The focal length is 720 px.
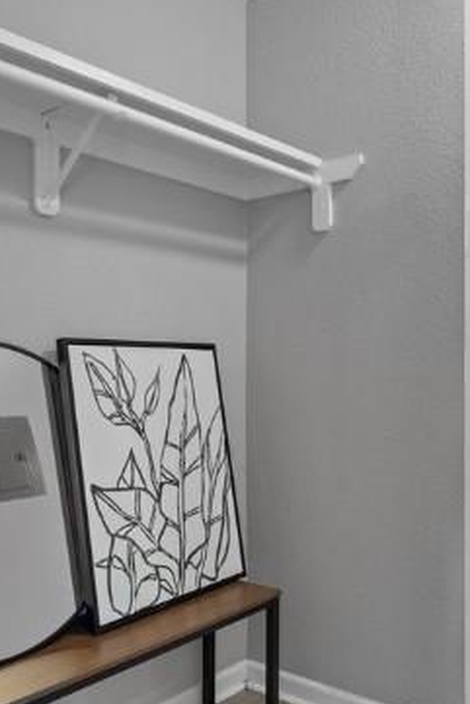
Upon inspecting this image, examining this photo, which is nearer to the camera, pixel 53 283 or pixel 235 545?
pixel 53 283

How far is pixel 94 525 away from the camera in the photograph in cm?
204

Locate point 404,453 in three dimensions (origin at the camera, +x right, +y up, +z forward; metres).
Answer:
(0.55, -0.32, 2.30)

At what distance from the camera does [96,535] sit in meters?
2.04

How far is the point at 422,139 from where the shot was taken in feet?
7.45

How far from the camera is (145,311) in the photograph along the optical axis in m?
2.37

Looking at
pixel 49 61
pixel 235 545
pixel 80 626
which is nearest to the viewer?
pixel 49 61

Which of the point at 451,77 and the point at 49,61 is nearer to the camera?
the point at 49,61

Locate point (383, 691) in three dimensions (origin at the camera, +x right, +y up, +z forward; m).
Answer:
(0.49, -1.10, 2.35)

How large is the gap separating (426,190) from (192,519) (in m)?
1.29

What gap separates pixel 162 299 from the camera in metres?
2.43

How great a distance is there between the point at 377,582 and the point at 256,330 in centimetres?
99

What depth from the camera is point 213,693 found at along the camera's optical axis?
2.51 meters

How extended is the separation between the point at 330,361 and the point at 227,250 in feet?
1.90

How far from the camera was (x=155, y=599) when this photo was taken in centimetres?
217

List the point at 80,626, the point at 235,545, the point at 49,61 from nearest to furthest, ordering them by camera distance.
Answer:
the point at 49,61
the point at 80,626
the point at 235,545

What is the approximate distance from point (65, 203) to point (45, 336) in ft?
1.28

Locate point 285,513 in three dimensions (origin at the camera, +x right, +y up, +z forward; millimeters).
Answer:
(188, -583, 2623)

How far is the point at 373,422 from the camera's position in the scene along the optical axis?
7.82ft

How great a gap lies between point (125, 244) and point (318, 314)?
72 cm

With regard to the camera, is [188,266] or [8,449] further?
[188,266]

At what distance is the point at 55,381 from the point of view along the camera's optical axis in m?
2.08

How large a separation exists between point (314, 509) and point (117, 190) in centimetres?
127
